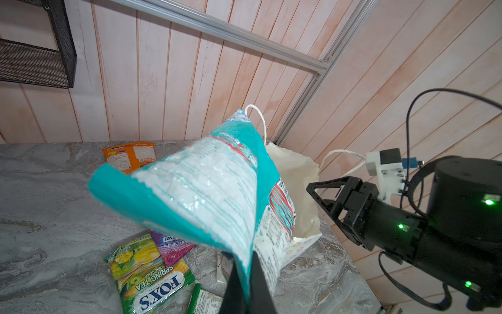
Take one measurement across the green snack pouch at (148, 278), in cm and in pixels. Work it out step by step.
True size: about 13.4 cm
Edges: (126, 243), (163, 301)
Size in pixels = sqrt((163 - 126)^2 + (301 - 243)^2) = 69 px
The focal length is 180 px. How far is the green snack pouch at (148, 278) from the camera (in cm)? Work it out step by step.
Depth = focal length * true size / size in pixels = 180 * 13.4 / 69 = 35.0 cm
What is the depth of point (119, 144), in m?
0.54
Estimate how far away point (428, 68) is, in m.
0.47
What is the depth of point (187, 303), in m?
0.38
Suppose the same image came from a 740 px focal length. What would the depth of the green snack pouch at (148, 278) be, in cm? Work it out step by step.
Depth = focal length * true size / size in pixels = 740 * 13.4 / 69 = 143.7 cm
